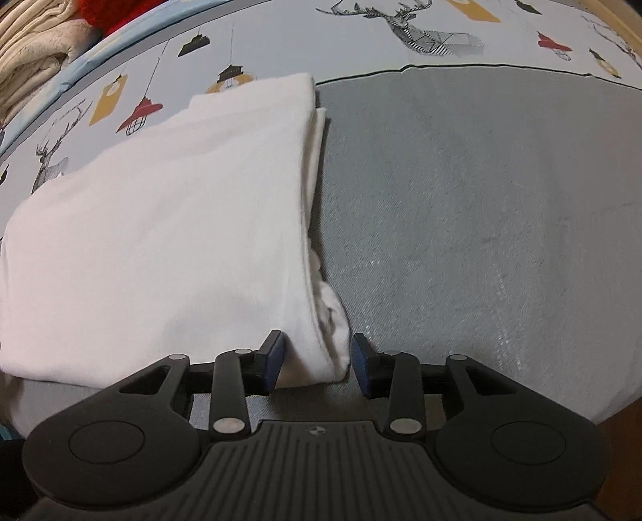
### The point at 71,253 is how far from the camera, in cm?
Maybe 22.9 centimeters.

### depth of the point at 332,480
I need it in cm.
Around 4.1 centimeters.

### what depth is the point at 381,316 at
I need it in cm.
17.9 centimeters, roughly.

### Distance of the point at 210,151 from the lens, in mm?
The camera is 197 millimeters from the point at 210,151.

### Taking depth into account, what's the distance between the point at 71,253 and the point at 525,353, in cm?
39.7 centimeters or so.

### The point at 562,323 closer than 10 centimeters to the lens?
No

